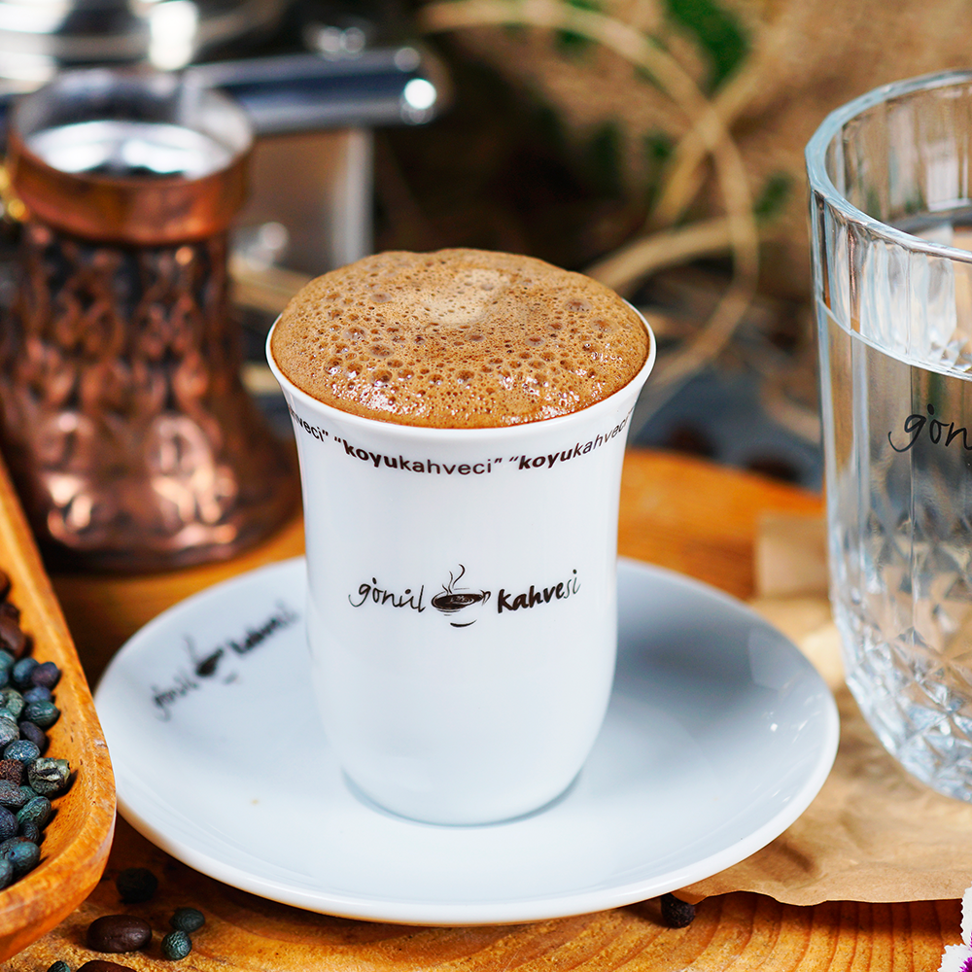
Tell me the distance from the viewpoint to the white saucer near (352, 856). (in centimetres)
29.7 cm
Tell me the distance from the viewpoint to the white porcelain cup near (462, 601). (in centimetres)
28.6 cm
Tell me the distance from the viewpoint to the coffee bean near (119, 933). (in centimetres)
28.7 cm
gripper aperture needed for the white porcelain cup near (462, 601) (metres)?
0.062 m
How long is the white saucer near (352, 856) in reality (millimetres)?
121 mm
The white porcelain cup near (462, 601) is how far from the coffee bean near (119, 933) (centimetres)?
7.4 cm
